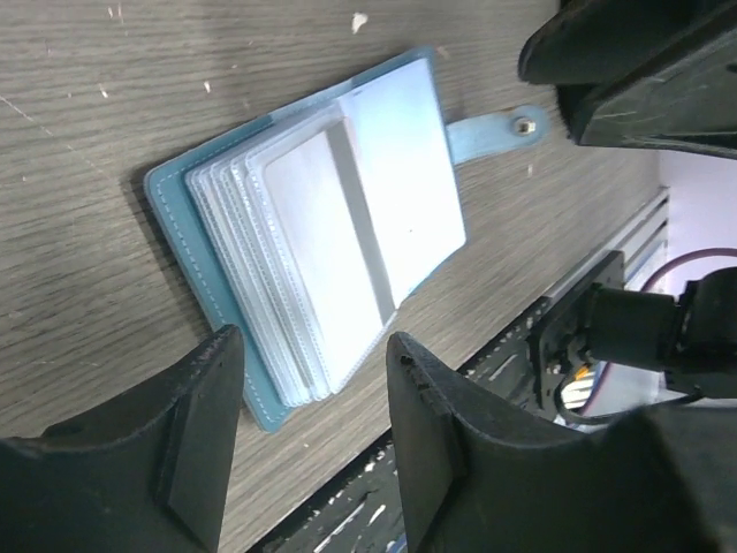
> How far do you reckon the surface at (616, 349) is from the surface at (659, 414)?
16.5 inches
> Depth reading at the surface at (248, 188)?
5.8 inches
> Is the surface at (137, 120) in excess of 10 inches from the lens? True or false?
false
> Find the depth of the surface at (616, 349).
16.3 inches
